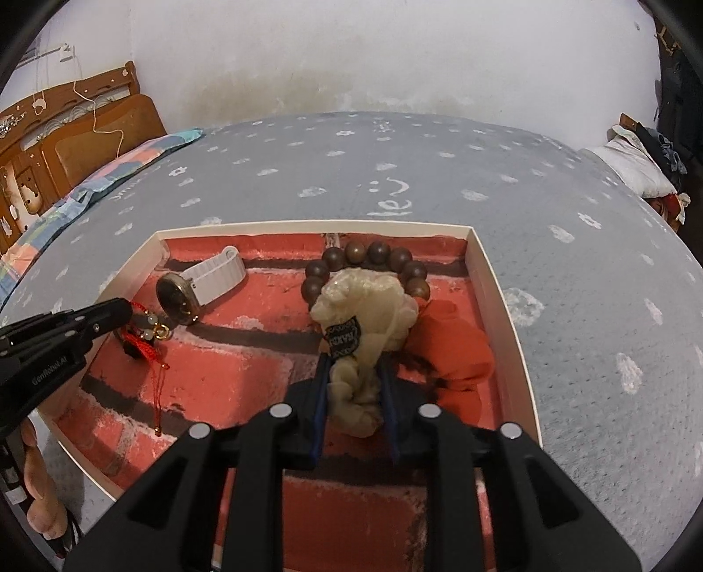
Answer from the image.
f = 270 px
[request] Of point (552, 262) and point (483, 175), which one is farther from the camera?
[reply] point (483, 175)
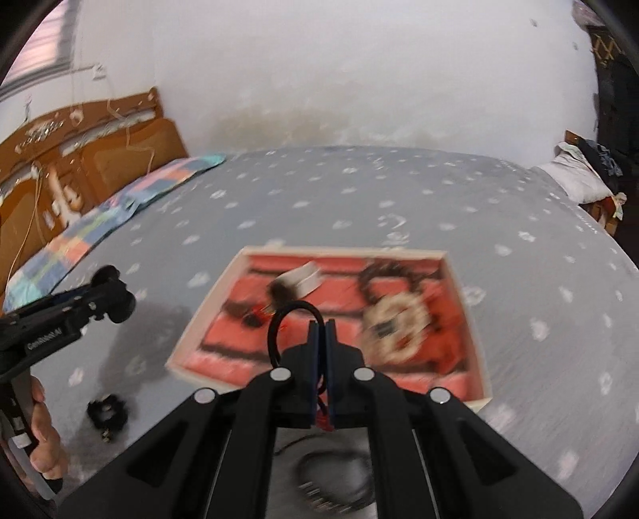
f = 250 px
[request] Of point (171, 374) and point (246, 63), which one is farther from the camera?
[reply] point (246, 63)
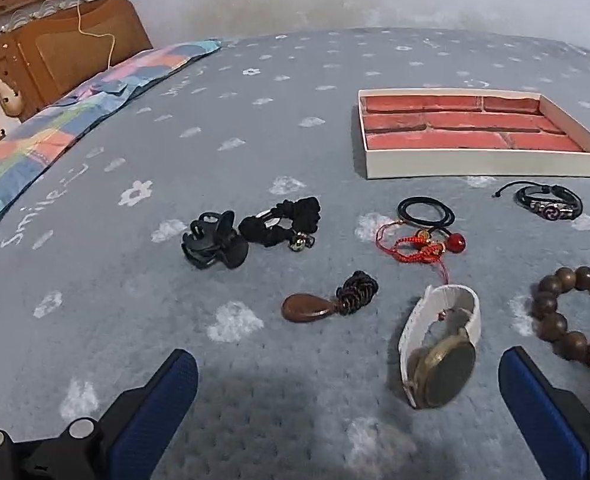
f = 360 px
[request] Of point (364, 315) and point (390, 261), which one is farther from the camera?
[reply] point (390, 261)
